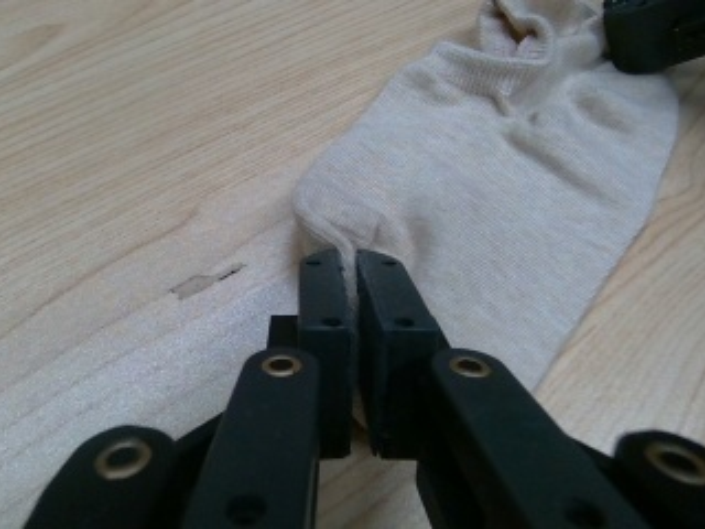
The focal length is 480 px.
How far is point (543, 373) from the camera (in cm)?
10.2
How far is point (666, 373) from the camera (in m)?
0.113
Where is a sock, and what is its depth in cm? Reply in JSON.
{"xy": [485, 179], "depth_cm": 12.4}
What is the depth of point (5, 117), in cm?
14.1
